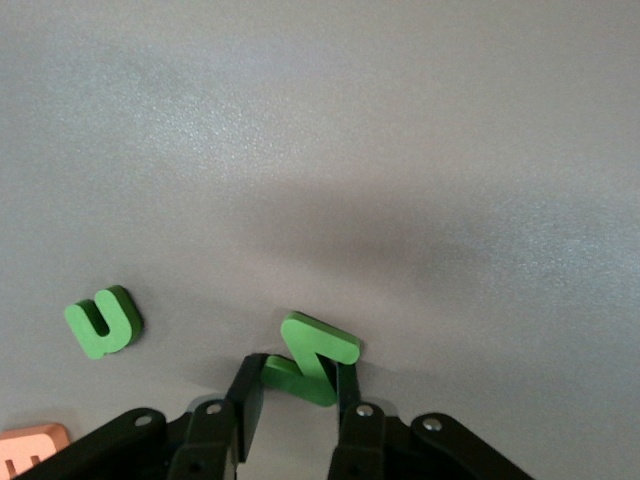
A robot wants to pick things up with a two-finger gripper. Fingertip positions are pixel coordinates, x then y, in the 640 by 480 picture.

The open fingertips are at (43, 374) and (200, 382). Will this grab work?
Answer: No

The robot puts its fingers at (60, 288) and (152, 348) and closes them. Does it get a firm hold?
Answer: Yes

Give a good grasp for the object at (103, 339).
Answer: [[61, 342], [157, 297]]

